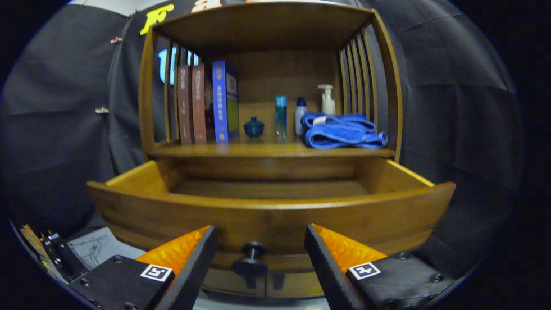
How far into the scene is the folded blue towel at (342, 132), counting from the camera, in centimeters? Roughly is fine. 35
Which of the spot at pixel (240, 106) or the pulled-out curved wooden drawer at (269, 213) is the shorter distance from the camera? pulled-out curved wooden drawer at (269, 213)
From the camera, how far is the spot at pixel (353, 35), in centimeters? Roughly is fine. 39
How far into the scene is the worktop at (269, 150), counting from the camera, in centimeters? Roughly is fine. 36
